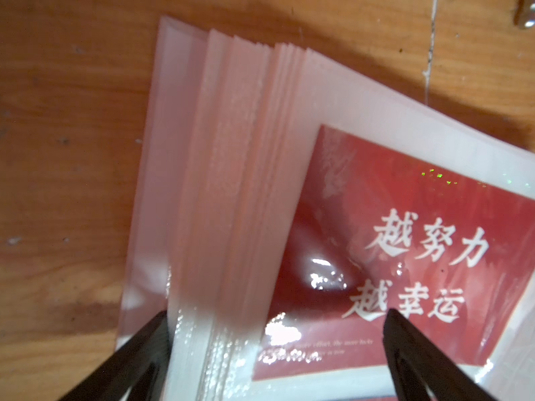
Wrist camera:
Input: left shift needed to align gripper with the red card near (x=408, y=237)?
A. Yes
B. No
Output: B.
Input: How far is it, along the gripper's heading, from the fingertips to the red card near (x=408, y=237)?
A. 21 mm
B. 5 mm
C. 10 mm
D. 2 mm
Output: A.
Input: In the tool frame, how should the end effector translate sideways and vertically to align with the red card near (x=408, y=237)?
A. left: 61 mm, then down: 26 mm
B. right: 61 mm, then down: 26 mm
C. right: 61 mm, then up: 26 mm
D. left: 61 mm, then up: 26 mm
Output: C.
